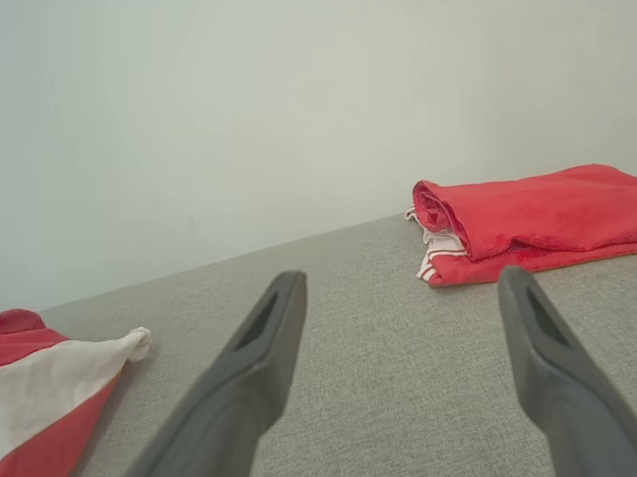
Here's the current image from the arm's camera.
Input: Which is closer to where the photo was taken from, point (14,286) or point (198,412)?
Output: point (198,412)
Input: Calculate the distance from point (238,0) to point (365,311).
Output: 42.2 cm
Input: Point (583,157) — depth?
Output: 63.5 cm
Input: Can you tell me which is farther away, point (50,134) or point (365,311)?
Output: point (50,134)
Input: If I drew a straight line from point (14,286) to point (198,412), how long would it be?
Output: 72.4 cm
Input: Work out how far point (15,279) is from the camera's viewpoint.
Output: 69.6 cm
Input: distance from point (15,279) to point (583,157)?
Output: 77.8 cm
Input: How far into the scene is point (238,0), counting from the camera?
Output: 58.4 cm
